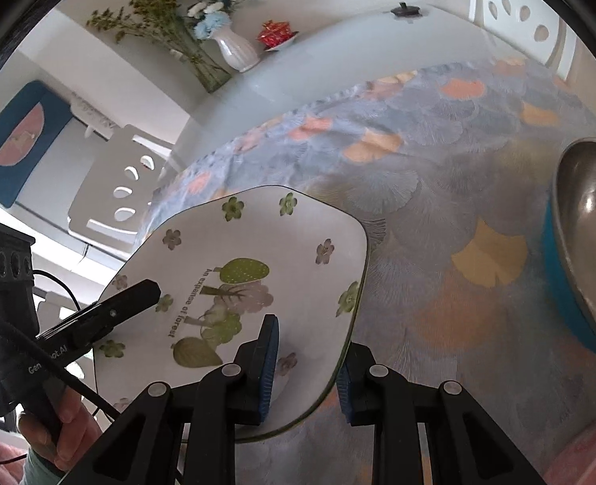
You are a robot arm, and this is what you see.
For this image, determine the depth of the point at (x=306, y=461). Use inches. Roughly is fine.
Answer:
5 inches.
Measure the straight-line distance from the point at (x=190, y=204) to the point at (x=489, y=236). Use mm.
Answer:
354 millimeters.
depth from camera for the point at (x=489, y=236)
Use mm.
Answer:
123 millimeters.
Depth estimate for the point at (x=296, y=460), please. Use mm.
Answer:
117 millimeters.
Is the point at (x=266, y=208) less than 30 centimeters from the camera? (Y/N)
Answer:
Y.
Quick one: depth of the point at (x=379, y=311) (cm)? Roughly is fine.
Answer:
14 centimeters.
